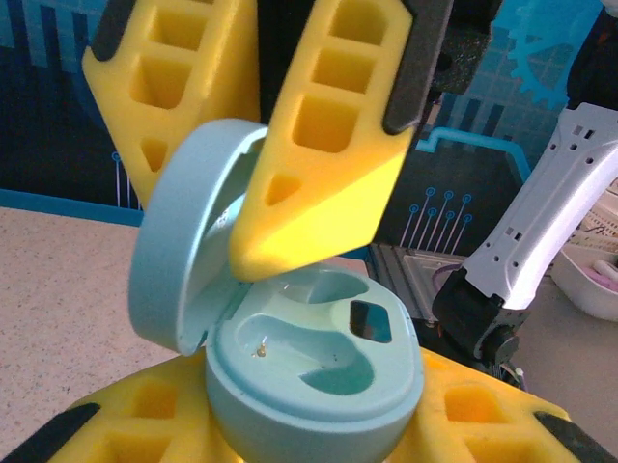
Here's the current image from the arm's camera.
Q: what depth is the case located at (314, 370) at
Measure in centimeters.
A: 6.2 centimeters from the camera.
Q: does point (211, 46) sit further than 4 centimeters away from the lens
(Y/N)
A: Y
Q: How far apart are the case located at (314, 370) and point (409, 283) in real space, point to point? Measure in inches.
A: The distance is about 23.7 inches.
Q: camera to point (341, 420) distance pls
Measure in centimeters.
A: Approximately 5.2 centimeters.
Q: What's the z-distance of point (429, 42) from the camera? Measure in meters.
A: Around 0.070 meters.
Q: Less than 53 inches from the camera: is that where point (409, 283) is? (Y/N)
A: Y
